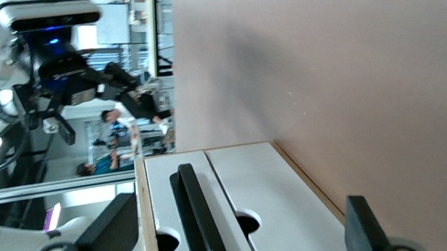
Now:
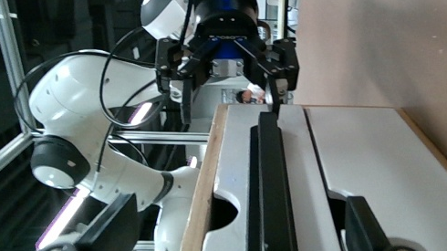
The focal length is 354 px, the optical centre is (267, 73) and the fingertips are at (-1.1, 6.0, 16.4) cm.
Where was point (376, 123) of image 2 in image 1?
[258, 156]
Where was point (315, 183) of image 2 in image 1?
[226, 209]
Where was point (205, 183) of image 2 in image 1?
[148, 225]
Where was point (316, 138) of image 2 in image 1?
[219, 175]
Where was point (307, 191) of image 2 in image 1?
[222, 215]
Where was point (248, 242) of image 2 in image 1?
out of view
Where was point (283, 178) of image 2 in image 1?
[210, 210]
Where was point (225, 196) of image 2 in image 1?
[166, 231]
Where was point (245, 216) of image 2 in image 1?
[185, 241]
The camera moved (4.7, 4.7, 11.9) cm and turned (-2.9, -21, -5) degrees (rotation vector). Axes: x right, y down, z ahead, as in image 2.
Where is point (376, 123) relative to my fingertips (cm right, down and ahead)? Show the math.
In image 1: (258, 156)
Lens distortion: small
Corrected for the turn = (258, 156) rotated by (2.9, 21, 5) degrees = (385, 146)
Parallax in y = 146 − 123 = 23 px
Pixels from centre = 146 − 73 = 73 px
Depth = (focal length × move down − pixels from centre × move ahead) / parallax = (354 × 4.7 − 73 × 11.9) / 23 = (1663.8 − 868.7) / 23 = 795.1 / 23 = 34.6 cm
Right of the camera = (x − centre x) × depth / focal length = (376 − 267) × 34.6 / 354 = 10.7 cm
Down from the camera = (y − centre y) × depth / focal length = (123 − 73) × 34.6 / 354 = 4.9 cm
From the fingertips = (right, down, depth) − fingertips = (10.7, 4.9, 34.6) − (-1.1, 6.0, 16.4) = (11.8, -1.1, 18.2) cm
Between the fingers? no
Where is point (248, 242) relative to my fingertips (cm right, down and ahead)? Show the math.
In image 1: out of view, so can't triangulate
Depth ≈ 19.0 cm
Right of the camera = (x − centre x) × depth / focal length = (248 − 267) × 19.0 / 354 = -1.0 cm
Down from the camera = (y − centre y) × depth / focal length = (242 − 73) × 19.0 / 354 = 9.1 cm
From the fingertips = (right, down, depth) − fingertips = (-1.0, 9.1, 19.0) − (-1.1, 6.0, 16.4) = (0.1, 3.1, 2.6) cm
Between the fingers? no
